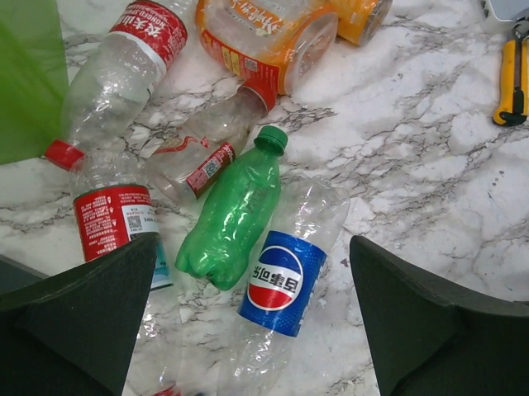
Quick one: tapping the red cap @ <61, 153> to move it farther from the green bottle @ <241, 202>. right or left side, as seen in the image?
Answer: Right.
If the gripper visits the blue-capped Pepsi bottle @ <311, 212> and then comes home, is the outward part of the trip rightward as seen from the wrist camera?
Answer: Yes.
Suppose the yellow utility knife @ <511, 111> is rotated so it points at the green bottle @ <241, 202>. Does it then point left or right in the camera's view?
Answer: Left.
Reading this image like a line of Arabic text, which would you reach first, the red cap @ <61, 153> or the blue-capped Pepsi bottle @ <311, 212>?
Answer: The blue-capped Pepsi bottle.
